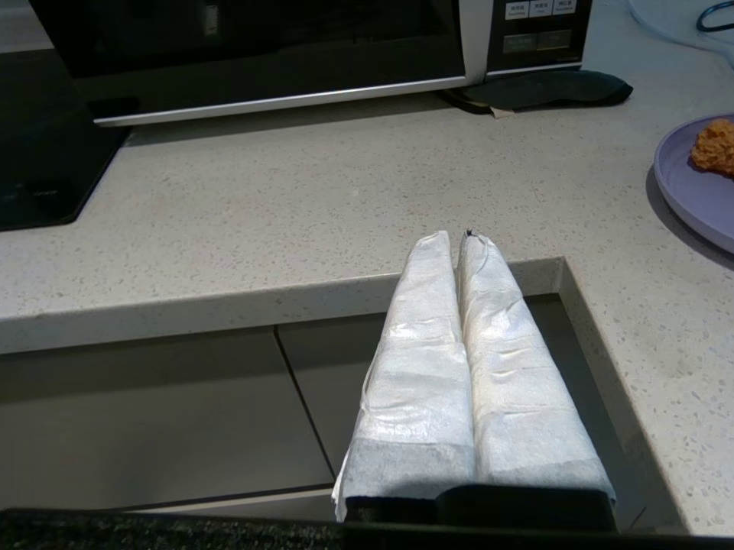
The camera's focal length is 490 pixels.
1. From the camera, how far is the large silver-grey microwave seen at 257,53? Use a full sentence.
The distance between the lens and the large silver-grey microwave seen at 257,53 is 0.457 metres.
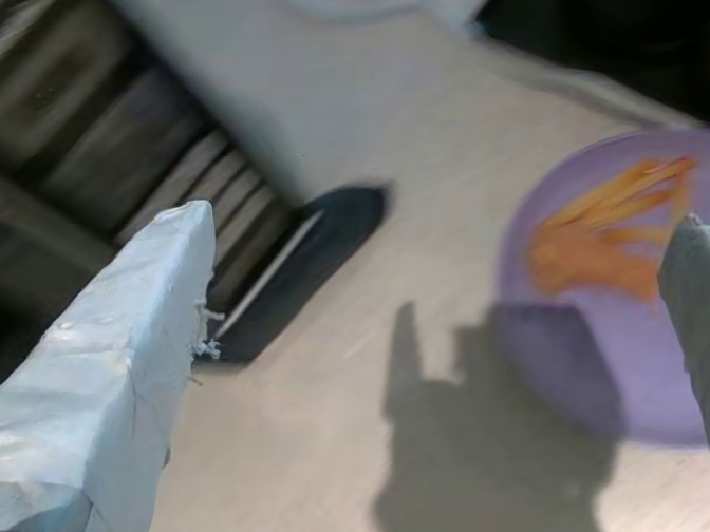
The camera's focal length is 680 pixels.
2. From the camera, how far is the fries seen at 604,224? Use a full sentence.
The distance between the lens and the fries seen at 604,224 is 0.422 metres.
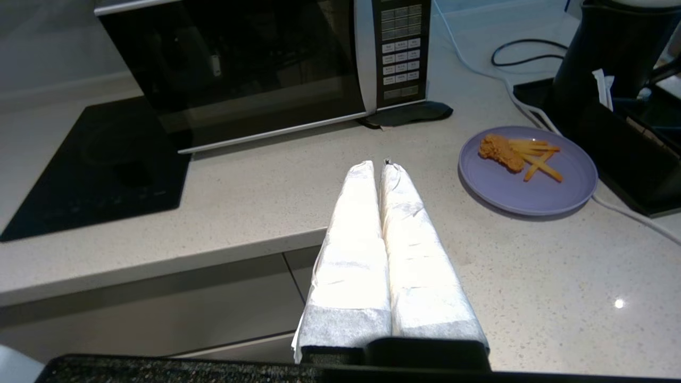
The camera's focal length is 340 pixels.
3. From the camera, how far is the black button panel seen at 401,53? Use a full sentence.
The distance between the lens and the black button panel seen at 401,53 is 0.581 metres.
